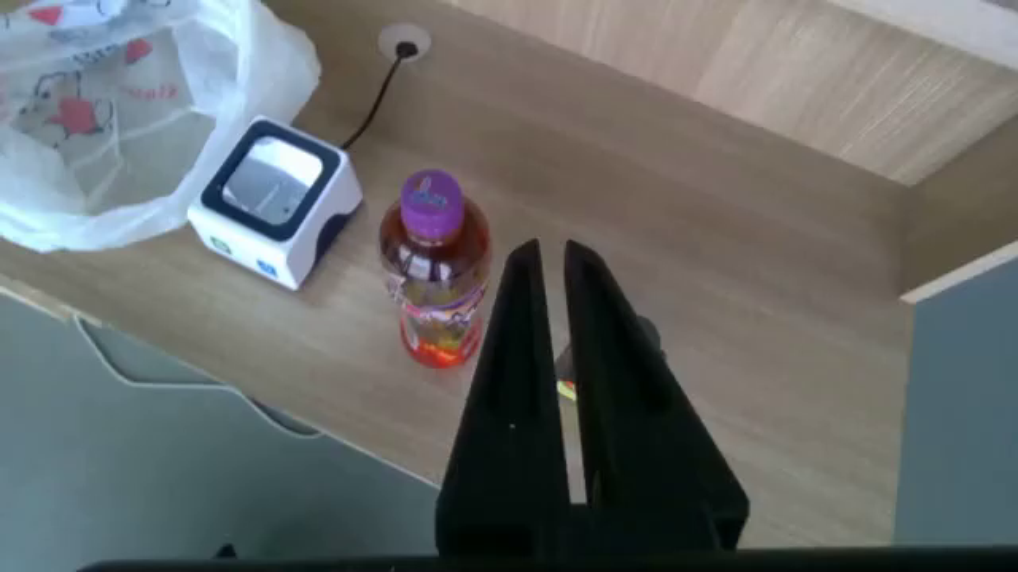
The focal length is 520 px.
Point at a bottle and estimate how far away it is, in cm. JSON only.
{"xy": [433, 235], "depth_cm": 25.8}
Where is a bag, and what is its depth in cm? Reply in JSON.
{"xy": [139, 78], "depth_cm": 50.9}
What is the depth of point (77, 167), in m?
0.46
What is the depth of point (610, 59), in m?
0.56
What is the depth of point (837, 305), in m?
0.51
